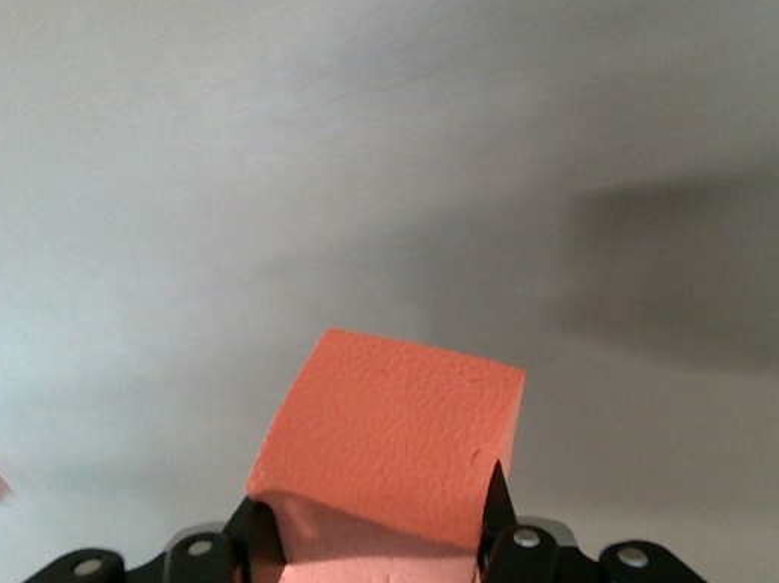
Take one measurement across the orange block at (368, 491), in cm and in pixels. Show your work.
Actual size ≈ 5.2 cm
Opposite edges: (253, 467), (480, 515)
Size in the image = sqrt((480 - 253)^2 + (515 - 467)^2) = 232 px
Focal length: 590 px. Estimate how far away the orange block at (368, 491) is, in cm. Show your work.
Distance = focal length * actual size / size in the image = 590 * 5.2 / 232 = 13.2 cm
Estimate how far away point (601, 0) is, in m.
0.188
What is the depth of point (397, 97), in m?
0.236
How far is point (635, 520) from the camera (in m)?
0.300
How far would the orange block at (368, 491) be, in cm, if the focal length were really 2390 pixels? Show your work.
Distance = focal length * actual size / size in the image = 2390 * 5.2 / 232 = 53.6 cm
